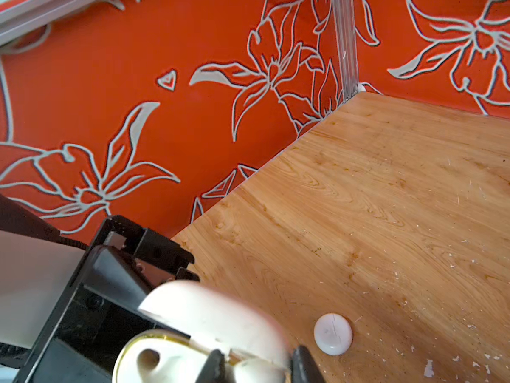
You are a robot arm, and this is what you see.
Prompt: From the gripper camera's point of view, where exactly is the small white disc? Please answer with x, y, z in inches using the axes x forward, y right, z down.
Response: (14.7, 3.8, 6.6)

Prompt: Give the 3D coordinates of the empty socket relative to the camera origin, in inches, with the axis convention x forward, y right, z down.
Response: (3.8, -1.5, 2.0)

